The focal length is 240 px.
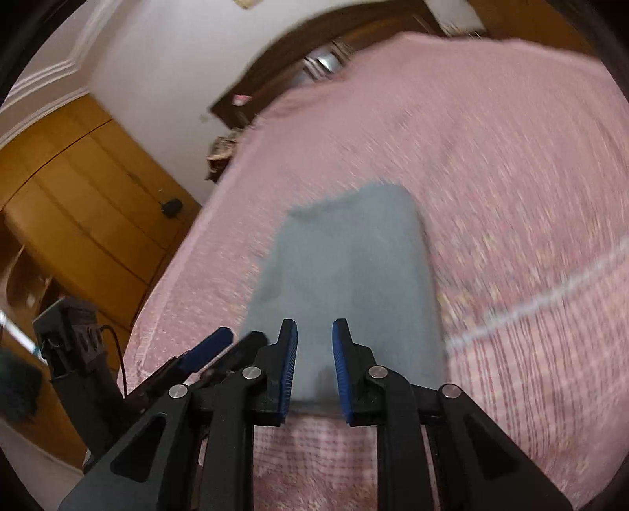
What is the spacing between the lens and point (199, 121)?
1.819 m

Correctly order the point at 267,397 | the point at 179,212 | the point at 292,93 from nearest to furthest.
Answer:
1. the point at 267,397
2. the point at 292,93
3. the point at 179,212

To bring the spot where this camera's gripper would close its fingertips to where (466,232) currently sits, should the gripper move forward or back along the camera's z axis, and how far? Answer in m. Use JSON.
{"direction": "forward", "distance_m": 0.029}

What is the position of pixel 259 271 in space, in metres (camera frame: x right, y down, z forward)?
(-0.073, 0.008, 0.313)

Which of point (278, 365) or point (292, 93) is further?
point (292, 93)

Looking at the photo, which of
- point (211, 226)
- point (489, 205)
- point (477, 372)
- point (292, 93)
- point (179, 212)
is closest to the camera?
point (477, 372)

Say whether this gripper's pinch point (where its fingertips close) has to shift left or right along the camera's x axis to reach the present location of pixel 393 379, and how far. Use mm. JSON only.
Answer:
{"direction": "right", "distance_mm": 26}

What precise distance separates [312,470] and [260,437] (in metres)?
0.061

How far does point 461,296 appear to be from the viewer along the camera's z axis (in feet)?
0.445

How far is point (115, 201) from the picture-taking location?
1.475 m

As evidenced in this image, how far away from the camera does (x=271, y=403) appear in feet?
0.225

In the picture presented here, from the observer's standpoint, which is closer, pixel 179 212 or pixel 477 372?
pixel 477 372

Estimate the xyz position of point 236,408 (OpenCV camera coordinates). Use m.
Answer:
(-0.024, 0.044, 0.061)

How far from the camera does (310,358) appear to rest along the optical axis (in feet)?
0.545

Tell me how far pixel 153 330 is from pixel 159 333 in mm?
79

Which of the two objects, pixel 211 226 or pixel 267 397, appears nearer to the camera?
pixel 267 397

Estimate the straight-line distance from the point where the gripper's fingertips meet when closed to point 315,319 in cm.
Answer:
5.5

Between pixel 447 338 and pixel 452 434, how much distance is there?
0.089 m

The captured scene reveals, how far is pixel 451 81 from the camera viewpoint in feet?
1.052

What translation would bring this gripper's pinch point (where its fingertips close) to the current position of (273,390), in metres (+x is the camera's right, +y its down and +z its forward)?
(-0.015, 0.007, -0.055)

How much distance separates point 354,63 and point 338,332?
1838 millimetres

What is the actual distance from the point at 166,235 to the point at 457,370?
2.261 metres

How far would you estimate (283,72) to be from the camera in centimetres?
151.0

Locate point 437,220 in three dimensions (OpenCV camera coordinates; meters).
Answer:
(0.104, -0.038, 0.182)

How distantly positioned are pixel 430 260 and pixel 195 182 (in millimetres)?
2665

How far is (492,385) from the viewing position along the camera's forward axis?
0.092m

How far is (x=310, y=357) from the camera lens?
0.544ft
